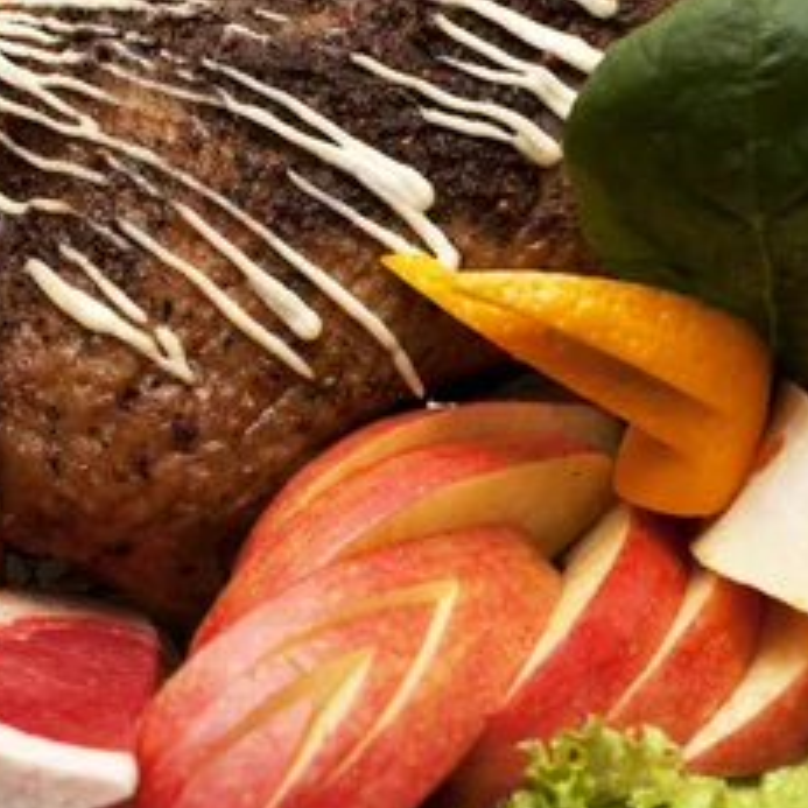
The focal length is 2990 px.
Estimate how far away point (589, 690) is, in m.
0.525
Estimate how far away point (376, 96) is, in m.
0.577
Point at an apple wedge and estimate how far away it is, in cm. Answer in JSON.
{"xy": [428, 508], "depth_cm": 53.6}
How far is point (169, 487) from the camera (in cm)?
55.2
